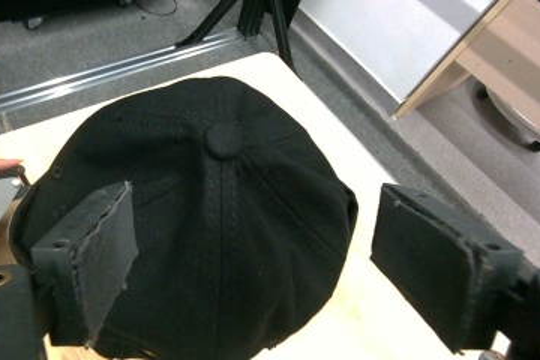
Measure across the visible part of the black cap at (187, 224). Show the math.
Actual size ~ 15.4 cm
Edge pixels: (93, 114), (284, 339)
Size in the image = sqrt((284 - 93)**2 + (339 - 114)**2) = 295 px
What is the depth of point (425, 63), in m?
1.250
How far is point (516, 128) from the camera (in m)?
1.510
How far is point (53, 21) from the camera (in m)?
1.398
